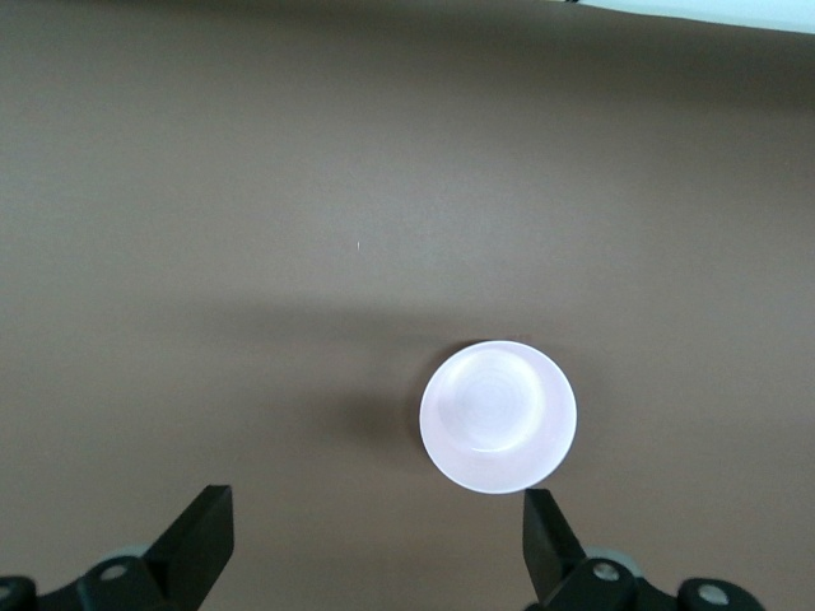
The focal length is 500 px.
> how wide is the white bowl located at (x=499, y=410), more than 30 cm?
No.
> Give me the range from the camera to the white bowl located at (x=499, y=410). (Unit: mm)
417
